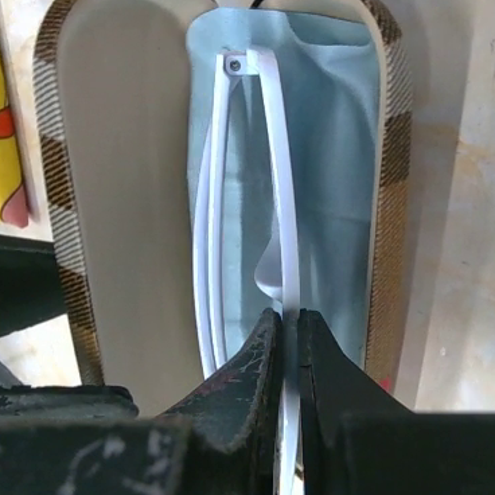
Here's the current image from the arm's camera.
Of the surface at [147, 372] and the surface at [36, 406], the surface at [147, 372] is lower.
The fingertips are 3.1 cm off the tabletop.
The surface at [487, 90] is 0.0 cm above the tabletop.
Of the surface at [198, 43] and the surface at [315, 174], the surface at [315, 174] is lower.
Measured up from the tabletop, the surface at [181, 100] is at 4.3 cm.
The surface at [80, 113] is 7.3 cm above the tabletop.
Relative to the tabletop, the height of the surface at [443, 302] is 0.0 cm.
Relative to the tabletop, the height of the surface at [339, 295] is 1.8 cm.
